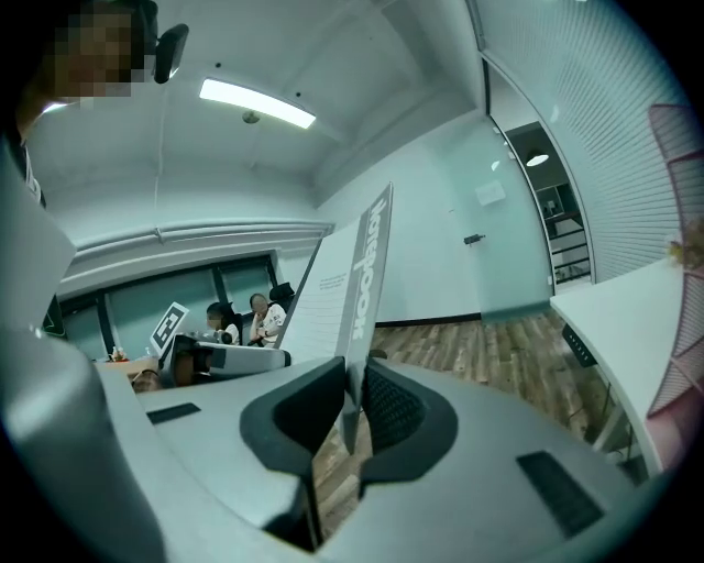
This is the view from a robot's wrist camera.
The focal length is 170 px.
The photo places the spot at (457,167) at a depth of 145 cm.
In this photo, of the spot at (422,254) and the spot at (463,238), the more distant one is the spot at (422,254).
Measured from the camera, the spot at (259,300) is 149 cm away.
